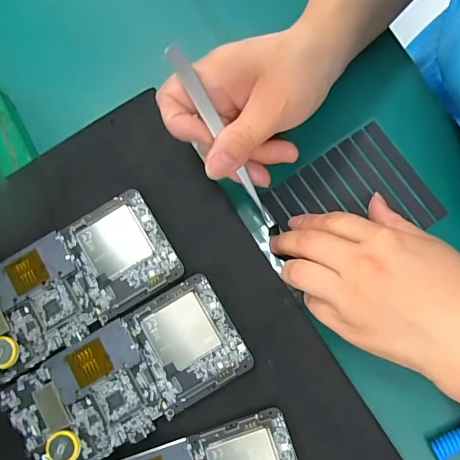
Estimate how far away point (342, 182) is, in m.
0.29
